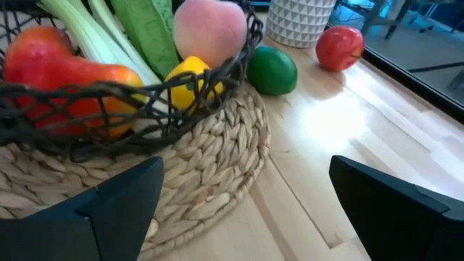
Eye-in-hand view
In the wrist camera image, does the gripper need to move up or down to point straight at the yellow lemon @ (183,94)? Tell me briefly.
I'd say up.
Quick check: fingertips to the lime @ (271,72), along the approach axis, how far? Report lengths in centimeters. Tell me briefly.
That'd be 23.7 centimetres.
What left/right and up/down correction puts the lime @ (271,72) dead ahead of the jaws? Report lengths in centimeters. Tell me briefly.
Translate 4.4 centimetres to the right and 1.8 centimetres up.
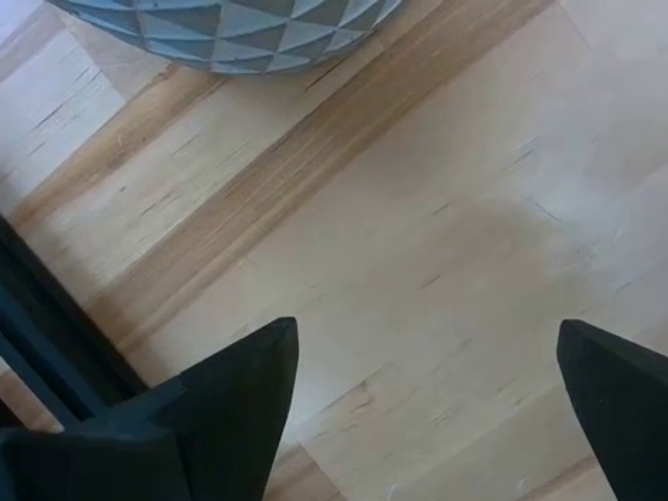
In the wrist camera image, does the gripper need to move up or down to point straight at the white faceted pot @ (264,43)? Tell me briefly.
I'd say up.
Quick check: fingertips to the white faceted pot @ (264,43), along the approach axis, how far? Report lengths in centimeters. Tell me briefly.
That'd be 2.9 centimetres.
